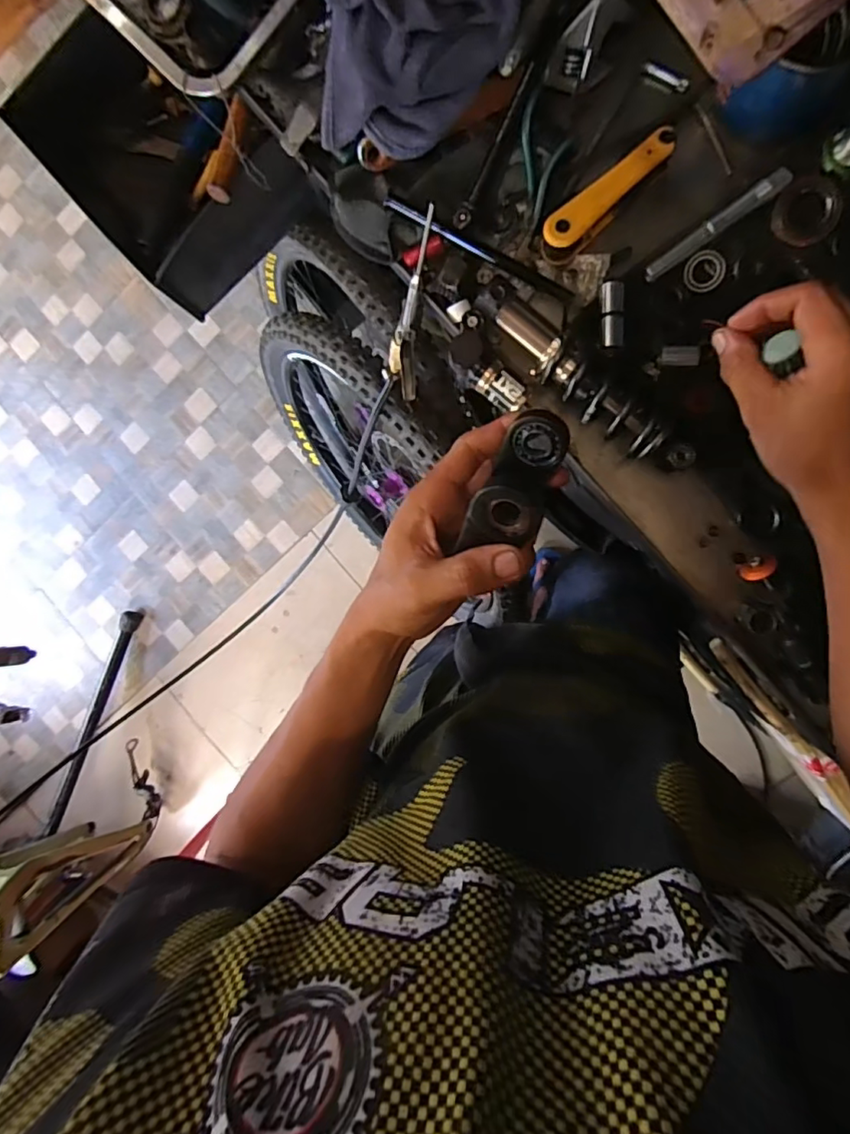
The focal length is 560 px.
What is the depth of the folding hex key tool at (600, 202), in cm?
48.5
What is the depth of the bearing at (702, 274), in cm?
49.5
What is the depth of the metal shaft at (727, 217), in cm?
48.6
